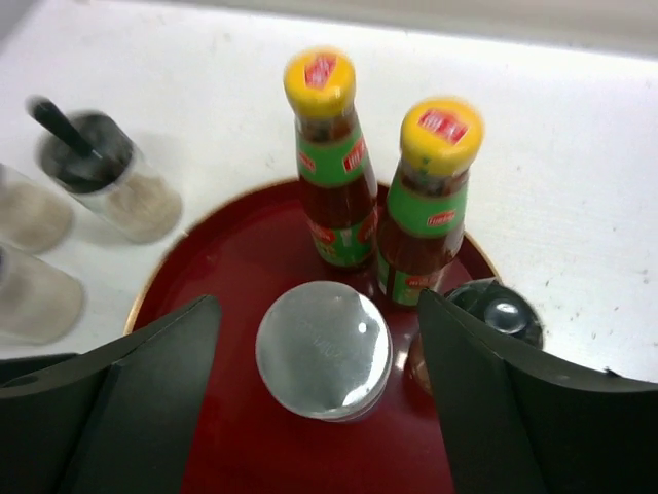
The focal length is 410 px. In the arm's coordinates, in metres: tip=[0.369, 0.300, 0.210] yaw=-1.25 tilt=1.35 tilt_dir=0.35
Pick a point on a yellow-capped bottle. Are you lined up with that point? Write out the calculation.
Yellow-capped bottle: at (422, 223)
Spot straight below the gripper: (327, 326)
Offset right in the image ≈ 0.046 m
Offset up in the image ≈ 0.053 m
Image right, in the arm's axes = (cos(yaw), sin(yaw)) = (cos(-1.25), sin(-1.25)) = (0.315, -0.949)
Image up, in the arm's axes = (-sin(yaw), cos(yaw)) = (0.949, 0.315)
Move = offset right · image right + offset up · image up = 0.046 · (0.315, -0.949) + 0.053 · (0.949, 0.315) = (0.065, -0.027) m
Goal = tip + move = (0.369, 0.300) + (0.065, -0.027) = (0.434, 0.273) m
Length of the move = √(0.065² + (-0.027)²) = 0.070 m
Lined up (within 0.02 m)? 0.070 ≥ 0.02, so no
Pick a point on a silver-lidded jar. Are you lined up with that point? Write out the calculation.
Silver-lidded jar: at (323, 340)
Spot straight below the gripper: (327, 326)
Offset right in the image ≈ -0.002 m
Offset up in the image ≈ -0.006 m
Image right, in the arm's axes = (cos(yaw), sin(yaw)) = (cos(-1.25), sin(-1.25)) = (0.315, -0.949)
Image up, in the arm's axes = (-sin(yaw), cos(yaw)) = (0.949, 0.315)
Move = offset right · image right + offset up · image up = -0.002 · (0.315, -0.949) + (-0.006) · (0.949, 0.315) = (-0.006, 0.000) m
Goal = tip + move = (0.369, 0.300) + (-0.006, 0.000) = (0.363, 0.300) m
Length of the move = √((-0.006)² + 0.000²) = 0.006 m
Lined up (within 0.02 m)? 0.006 < 0.02, so yes
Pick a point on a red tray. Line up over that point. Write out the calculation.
Red tray: at (250, 251)
Spot straight below the gripper: (327, 326)
Offset right in the image ≈ -0.088 m
Offset up in the image ≈ 0.116 m
Image right, in the arm's axes = (cos(yaw), sin(yaw)) = (cos(-1.25), sin(-1.25)) = (0.315, -0.949)
Image up, in the arm's axes = (-sin(yaw), cos(yaw)) = (0.949, 0.315)
Move = offset right · image right + offset up · image up = -0.088 · (0.315, -0.949) + 0.116 · (0.949, 0.315) = (0.082, 0.120) m
Goal = tip + move = (0.369, 0.300) + (0.082, 0.120) = (0.451, 0.420) m
Length of the move = √(0.082² + 0.120²) = 0.145 m
Lined up already (within 0.02 m)? 0.145 ≥ 0.02, so no
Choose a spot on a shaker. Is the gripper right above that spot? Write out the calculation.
Shaker: at (42, 298)
Spot straight below the gripper: (327, 326)
Offset right in the image ≈ -0.241 m
Offset up in the image ≈ 0.062 m
Image right, in the arm's axes = (cos(yaw), sin(yaw)) = (cos(-1.25), sin(-1.25)) = (0.315, -0.949)
Image up, in the arm's axes = (-sin(yaw), cos(yaw)) = (0.949, 0.315)
Move = offset right · image right + offset up · image up = -0.241 · (0.315, -0.949) + 0.062 · (0.949, 0.315) = (-0.017, 0.248) m
Goal = tip + move = (0.369, 0.300) + (-0.017, 0.248) = (0.352, 0.548) m
Length of the move = √((-0.017)² + 0.248²) = 0.249 m
Lined up (within 0.02 m)? 0.249 ≥ 0.02, so no
